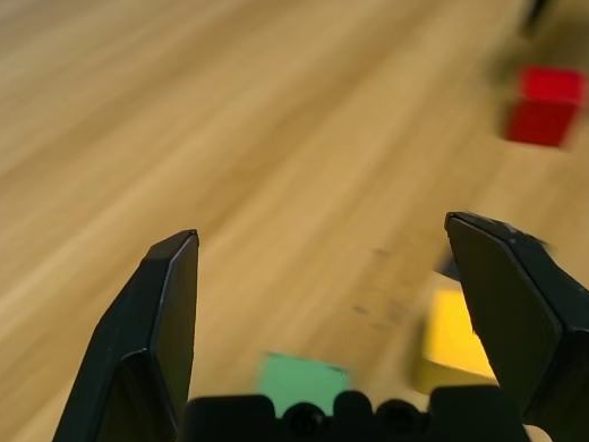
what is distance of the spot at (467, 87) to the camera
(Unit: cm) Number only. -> 41.4
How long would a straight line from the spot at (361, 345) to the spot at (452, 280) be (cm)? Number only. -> 7.2
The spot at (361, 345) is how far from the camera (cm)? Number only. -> 25.8
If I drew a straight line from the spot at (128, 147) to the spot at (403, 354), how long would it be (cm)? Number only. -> 27.8
